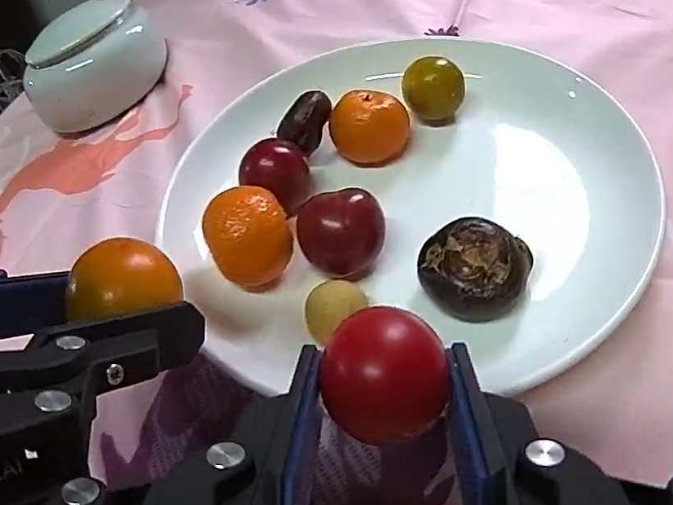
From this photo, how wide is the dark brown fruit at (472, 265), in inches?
I'd put it at 1.8 in.
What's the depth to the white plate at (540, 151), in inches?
10.8 in.
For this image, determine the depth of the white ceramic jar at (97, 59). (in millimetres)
The depth is 337 mm.
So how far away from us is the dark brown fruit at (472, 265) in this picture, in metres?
0.201 m from the camera.
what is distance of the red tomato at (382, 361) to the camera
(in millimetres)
Roughly 104 mm.
